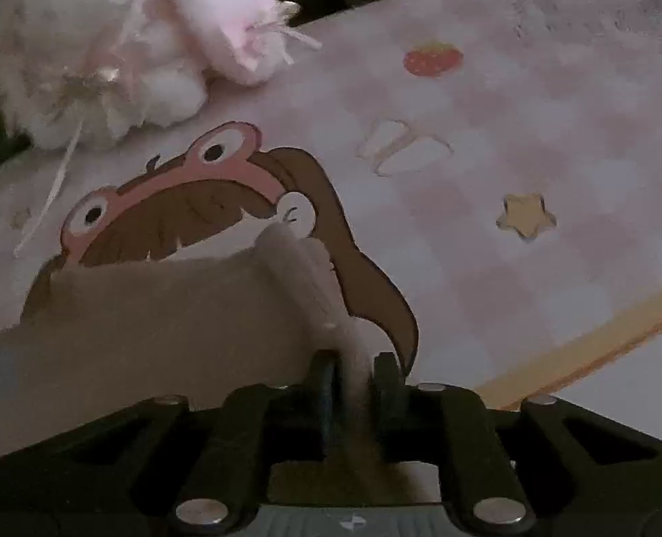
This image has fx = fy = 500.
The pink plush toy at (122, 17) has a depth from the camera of 25.8 cm.
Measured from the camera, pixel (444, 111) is 25.8 cm away.
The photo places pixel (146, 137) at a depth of 32.2 cm.
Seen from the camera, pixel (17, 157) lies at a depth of 37.3 cm.
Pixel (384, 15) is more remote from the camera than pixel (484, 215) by 12.8 cm.
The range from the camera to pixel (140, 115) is 30.3 cm.
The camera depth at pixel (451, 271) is 19.9 cm.
